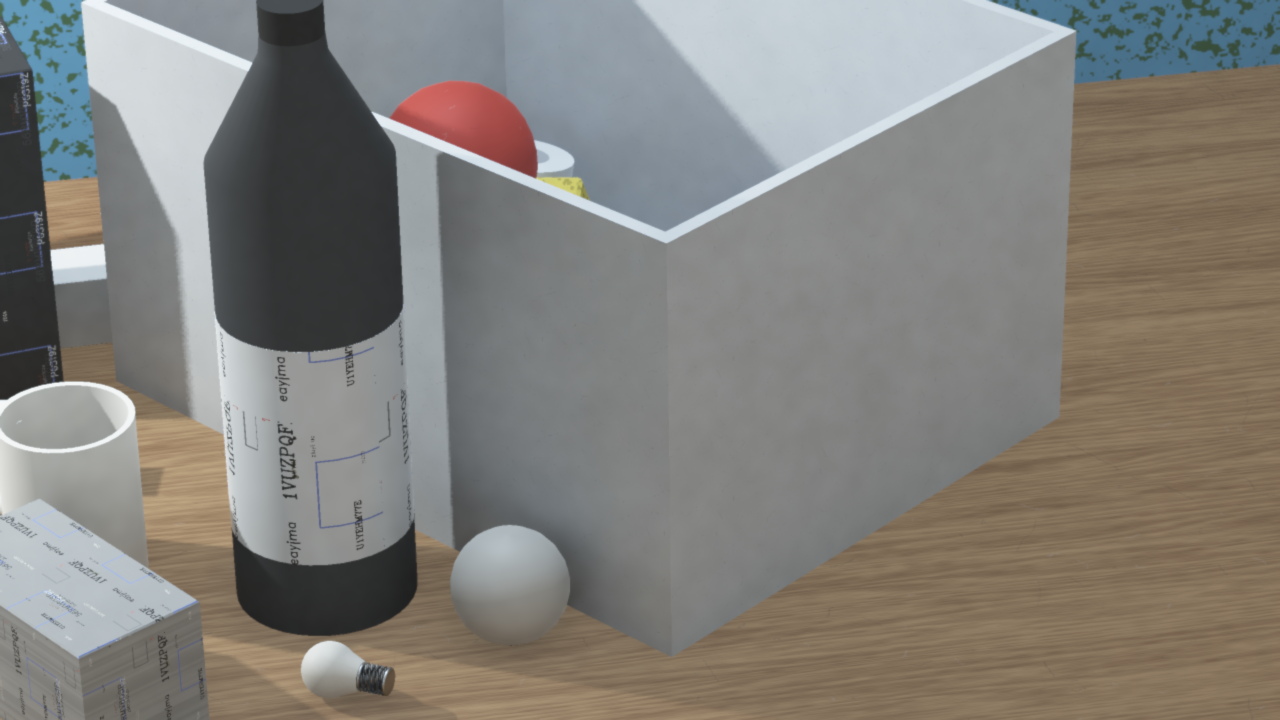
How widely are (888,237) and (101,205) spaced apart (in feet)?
1.417

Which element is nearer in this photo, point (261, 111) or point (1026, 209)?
point (261, 111)

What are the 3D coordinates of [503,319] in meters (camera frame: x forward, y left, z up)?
(1.827, 0.064, 0.019)

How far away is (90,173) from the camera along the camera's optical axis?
2558 millimetres

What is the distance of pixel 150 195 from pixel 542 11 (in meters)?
0.292

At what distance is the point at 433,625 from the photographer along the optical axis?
1.861 meters

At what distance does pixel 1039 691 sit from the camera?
1.805m

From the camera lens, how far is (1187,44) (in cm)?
266.5

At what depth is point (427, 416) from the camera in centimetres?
189.6

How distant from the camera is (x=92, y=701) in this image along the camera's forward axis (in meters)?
1.733

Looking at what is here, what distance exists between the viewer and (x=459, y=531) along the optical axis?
6.276ft

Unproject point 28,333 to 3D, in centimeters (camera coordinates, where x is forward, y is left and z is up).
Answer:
(203.4, 32.0, 1.4)

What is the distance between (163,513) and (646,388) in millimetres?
309

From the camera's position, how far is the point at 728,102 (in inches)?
82.58

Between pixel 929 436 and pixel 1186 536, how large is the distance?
0.446 feet

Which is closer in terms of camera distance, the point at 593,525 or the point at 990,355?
the point at 593,525
